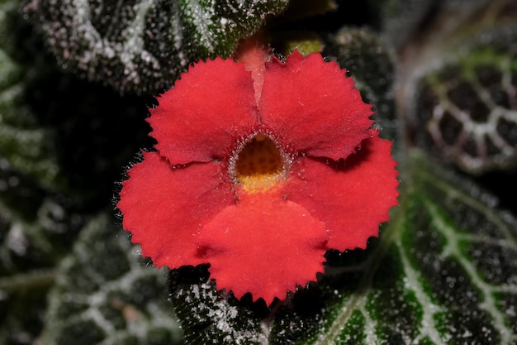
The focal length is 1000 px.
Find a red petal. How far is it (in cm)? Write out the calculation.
Pixel: (264, 246)
Opposite edges: (201, 247), (324, 244)
Size in the image = √((324 - 201)² + (247 - 244)²) = 123 px
Physical size ≈ 1.1 cm
Depth = focal length · physical size / size in the image = 1000 · 1.1 / 123 = 8.9 cm
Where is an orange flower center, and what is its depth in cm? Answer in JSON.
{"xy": [259, 165], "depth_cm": 9.5}
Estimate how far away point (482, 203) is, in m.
0.124
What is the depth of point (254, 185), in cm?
9.3
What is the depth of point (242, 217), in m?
0.090
